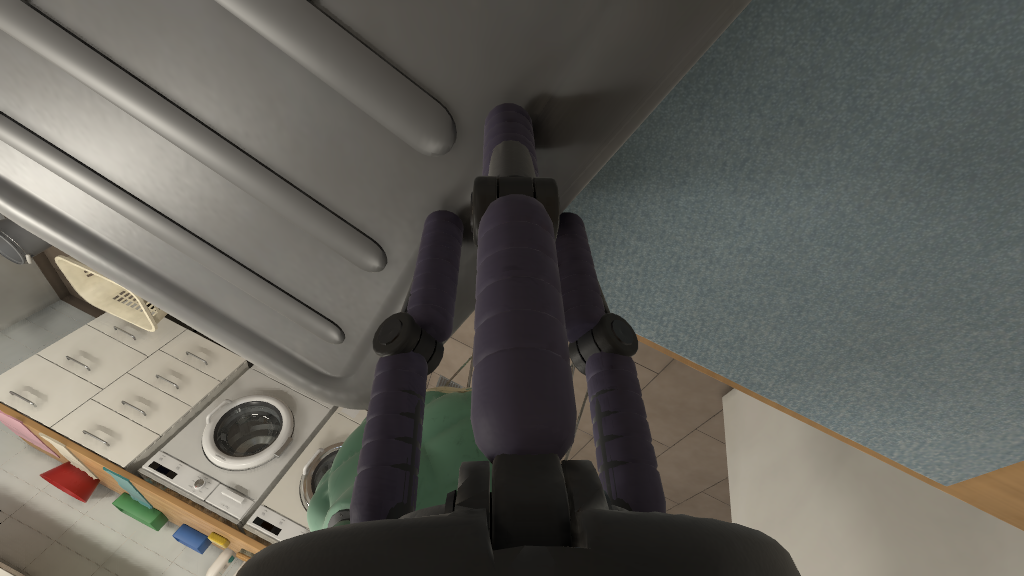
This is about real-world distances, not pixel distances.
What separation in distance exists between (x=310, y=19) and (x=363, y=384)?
0.564 feet

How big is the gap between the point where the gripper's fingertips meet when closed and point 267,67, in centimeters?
9.1

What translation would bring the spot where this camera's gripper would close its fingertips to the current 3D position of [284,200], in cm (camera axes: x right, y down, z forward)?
(-8.8, -1.2, 3.0)

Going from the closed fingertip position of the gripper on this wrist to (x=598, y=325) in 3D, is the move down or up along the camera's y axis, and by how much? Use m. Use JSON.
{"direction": "down", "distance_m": 0.033}

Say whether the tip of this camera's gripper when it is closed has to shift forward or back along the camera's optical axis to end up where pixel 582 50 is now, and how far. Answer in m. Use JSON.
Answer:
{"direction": "back", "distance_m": 0.027}

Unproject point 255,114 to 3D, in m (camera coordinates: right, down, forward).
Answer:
(-0.090, -0.061, 0.142)

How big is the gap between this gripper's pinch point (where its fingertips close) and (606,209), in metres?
0.260

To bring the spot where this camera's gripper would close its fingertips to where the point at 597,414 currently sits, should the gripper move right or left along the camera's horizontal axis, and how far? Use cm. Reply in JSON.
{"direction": "right", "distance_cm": 2.3}

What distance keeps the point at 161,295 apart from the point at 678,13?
0.908 feet

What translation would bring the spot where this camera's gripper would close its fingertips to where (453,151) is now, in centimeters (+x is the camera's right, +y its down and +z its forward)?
(-1.7, -2.2, 0.1)

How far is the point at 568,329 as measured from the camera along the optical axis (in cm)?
11.5

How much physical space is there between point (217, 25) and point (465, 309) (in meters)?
0.124

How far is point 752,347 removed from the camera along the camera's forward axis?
40.5 centimetres

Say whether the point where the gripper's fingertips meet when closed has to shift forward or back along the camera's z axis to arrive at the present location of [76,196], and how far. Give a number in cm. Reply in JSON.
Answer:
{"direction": "forward", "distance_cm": 6.9}

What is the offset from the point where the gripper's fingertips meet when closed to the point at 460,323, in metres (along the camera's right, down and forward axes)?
(-0.021, 0.038, 0.046)

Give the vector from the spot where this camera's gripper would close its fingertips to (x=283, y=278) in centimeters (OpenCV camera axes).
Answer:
(-10.8, 1.8, 6.4)

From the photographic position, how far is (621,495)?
0.087 meters

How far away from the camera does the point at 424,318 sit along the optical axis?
11.0cm

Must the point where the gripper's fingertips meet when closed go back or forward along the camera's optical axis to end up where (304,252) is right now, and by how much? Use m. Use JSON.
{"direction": "forward", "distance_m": 0.049}

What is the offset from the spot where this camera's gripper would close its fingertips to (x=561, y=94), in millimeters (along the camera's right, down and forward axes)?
(15, -30, -21)
